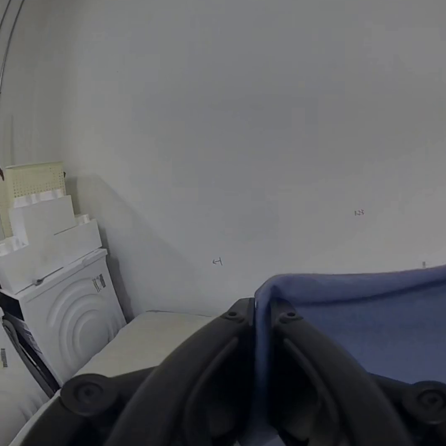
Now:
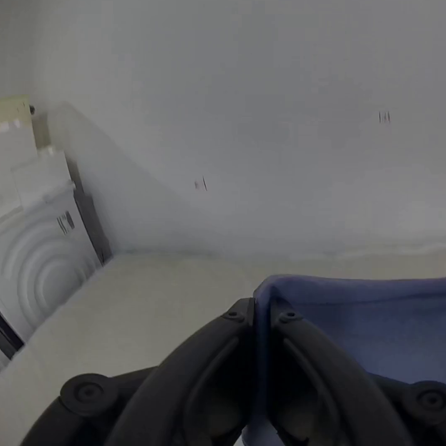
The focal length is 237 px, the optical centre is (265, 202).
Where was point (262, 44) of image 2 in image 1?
[269, 159]
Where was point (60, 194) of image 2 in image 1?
[95, 259]
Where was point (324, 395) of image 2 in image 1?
on the gripper
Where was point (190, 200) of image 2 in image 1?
[208, 274]
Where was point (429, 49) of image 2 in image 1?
[397, 155]
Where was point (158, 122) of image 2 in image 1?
[184, 211]
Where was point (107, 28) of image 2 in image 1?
[138, 121]
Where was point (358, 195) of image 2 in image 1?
[339, 272]
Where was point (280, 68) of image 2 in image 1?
[282, 179]
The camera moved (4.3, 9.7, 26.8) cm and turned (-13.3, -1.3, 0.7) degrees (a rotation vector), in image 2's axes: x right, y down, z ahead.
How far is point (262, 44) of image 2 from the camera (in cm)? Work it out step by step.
Match in image 1: (269, 159)
Lens distortion: too large to triangulate
Depth by eye ≈ 64.0 cm
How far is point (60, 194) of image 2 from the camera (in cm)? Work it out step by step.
Match in image 1: (95, 259)
Lens distortion: too large to triangulate
Depth by eye ≈ 75.1 cm
